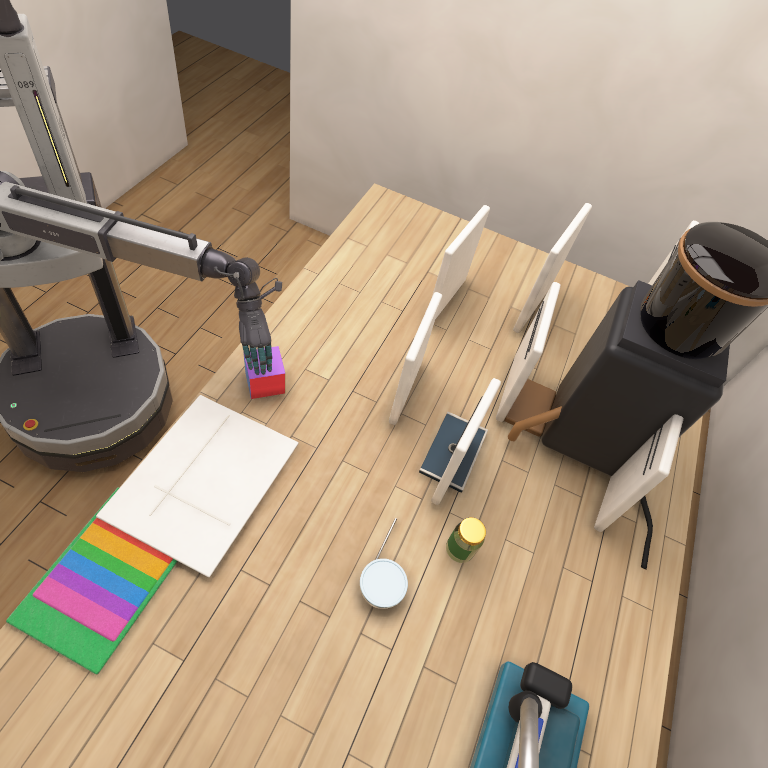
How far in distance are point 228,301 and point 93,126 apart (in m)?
1.059

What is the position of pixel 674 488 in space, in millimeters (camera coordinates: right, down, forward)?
(845, 304, 1688)

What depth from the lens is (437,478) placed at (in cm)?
158.5

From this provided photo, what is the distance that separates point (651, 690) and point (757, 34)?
196.0 centimetres

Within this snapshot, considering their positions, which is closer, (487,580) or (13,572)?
(487,580)

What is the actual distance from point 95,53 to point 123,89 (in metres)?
0.246

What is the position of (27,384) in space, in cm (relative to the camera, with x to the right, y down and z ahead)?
(-132.6, 0.2, 215.9)

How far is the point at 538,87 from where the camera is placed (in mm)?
2219

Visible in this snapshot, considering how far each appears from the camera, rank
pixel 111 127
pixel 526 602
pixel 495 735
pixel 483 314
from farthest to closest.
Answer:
pixel 111 127 → pixel 483 314 → pixel 526 602 → pixel 495 735

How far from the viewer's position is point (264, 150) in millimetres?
3614

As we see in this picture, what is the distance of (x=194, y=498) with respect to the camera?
1457mm

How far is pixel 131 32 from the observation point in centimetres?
278.5

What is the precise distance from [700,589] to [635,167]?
65.12 inches

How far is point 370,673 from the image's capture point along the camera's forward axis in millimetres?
1295

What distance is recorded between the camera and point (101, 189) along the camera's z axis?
3.036 metres

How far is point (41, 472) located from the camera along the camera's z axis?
7.315 feet

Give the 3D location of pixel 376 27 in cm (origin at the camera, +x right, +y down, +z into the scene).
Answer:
(-3.0, -142.1, 231.4)

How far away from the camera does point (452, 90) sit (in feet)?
7.763

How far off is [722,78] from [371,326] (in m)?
1.450

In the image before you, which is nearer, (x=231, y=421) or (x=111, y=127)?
(x=231, y=421)

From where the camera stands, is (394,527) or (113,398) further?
(113,398)

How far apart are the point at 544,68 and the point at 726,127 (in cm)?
67.8

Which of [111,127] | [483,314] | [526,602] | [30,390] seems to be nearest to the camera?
[526,602]
